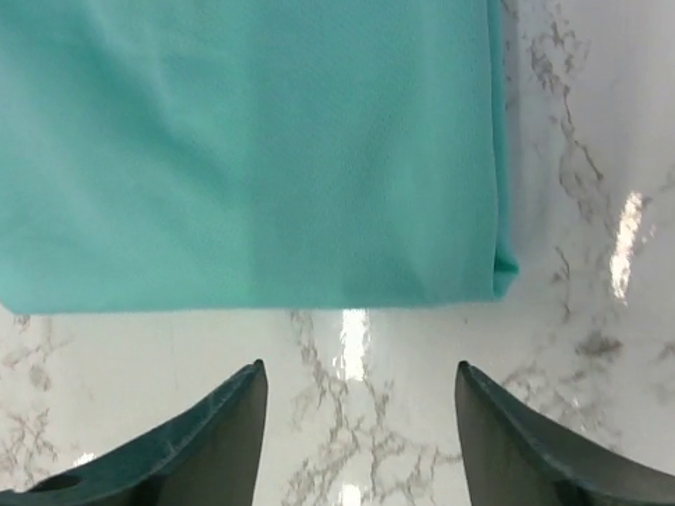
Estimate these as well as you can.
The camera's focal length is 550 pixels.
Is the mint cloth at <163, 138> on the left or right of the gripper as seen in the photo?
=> Left.
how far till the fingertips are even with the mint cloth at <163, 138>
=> 69 mm.
